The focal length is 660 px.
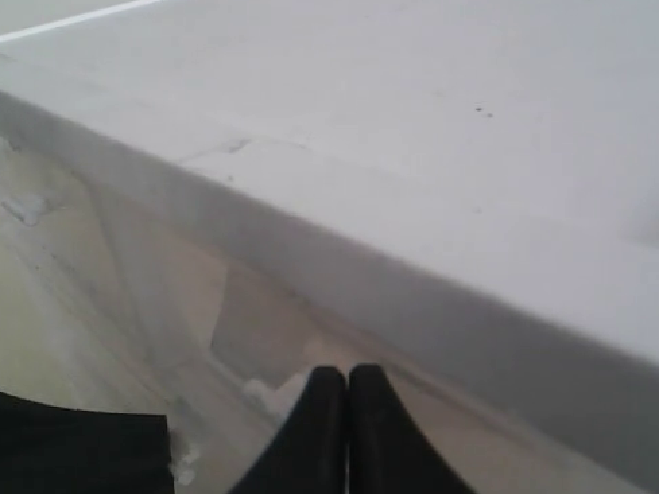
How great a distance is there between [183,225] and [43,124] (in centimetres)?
6.8

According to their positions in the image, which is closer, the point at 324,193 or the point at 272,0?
the point at 324,193

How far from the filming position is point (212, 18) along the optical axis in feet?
0.852

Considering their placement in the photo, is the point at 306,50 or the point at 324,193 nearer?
the point at 324,193

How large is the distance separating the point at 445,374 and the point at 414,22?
15.3cm

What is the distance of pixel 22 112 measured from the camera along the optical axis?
0.619 feet

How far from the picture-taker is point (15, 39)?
0.270m

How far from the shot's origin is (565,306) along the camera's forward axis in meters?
0.072

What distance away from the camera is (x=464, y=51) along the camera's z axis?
17.8 centimetres

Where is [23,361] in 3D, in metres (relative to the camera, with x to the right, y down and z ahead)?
(-0.218, 0.082, 0.489)

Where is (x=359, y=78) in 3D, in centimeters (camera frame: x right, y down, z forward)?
(0.8, -4.4, 17.3)

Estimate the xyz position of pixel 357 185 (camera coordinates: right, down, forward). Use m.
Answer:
(0.005, -0.010, 0.110)

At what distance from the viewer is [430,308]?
85 mm

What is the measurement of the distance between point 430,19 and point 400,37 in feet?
0.060

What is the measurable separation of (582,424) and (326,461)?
0.031 m

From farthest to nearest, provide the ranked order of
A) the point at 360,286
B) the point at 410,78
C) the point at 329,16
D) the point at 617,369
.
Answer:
the point at 329,16
the point at 410,78
the point at 360,286
the point at 617,369

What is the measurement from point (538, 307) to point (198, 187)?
0.240 feet

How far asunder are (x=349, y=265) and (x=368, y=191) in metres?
0.017

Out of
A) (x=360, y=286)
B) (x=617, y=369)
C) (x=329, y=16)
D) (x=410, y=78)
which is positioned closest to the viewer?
(x=617, y=369)

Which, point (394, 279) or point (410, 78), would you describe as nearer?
point (394, 279)

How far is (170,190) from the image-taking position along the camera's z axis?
135 millimetres

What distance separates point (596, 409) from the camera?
71mm

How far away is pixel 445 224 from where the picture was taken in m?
0.095
